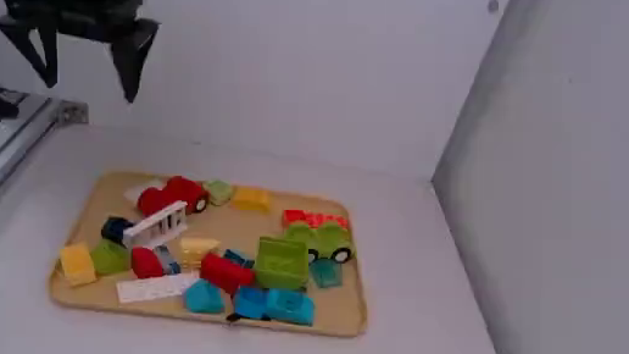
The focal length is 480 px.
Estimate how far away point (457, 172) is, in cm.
83.2
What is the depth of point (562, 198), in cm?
55.4
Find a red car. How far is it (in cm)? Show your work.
Position in the image: (179, 189)
Opposite edges: (140, 197), (208, 193)
Span in pixels = sqrt((208 - 140)**2 + (197 - 193)**2) = 68 px
Actual span ~ 9.5 cm
Depth = focal length * actual span / span in pixels = 480 * 9.5 / 68 = 67.1 cm
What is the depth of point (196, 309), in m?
0.542
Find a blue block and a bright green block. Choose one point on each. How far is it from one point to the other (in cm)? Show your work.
Blue block: pixel (201, 297), depth ~ 54.4 cm
Bright green block: pixel (110, 256), depth ~ 56.3 cm
Gap across the image ~ 12.0 cm
Depth gap = 56.3 - 54.4 = 1.9 cm
Total distance = sqrt(gap across the image**2 + depth gap**2) = sqrt(12.0**2 + 1.9**2) = 12.1 cm
